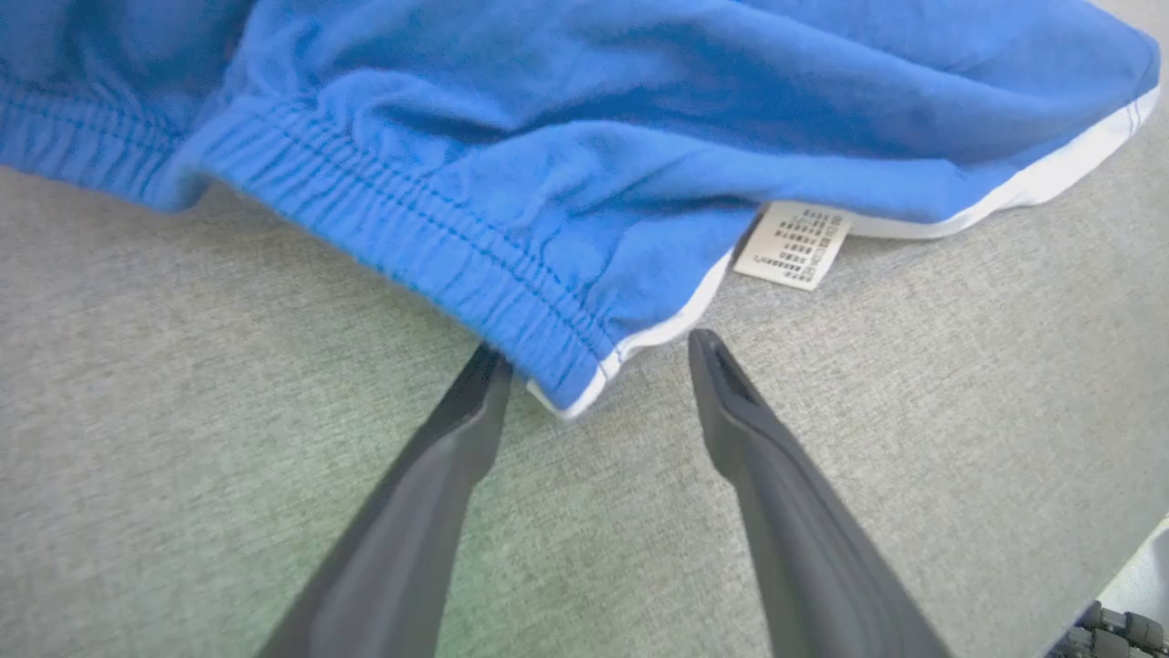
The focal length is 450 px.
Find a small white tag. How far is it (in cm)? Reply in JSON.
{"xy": [801, 229], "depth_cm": 12.7}
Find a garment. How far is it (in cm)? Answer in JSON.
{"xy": [533, 149], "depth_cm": 10.0}
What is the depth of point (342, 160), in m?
0.088
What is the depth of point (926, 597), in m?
0.117
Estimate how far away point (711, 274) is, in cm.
11.3
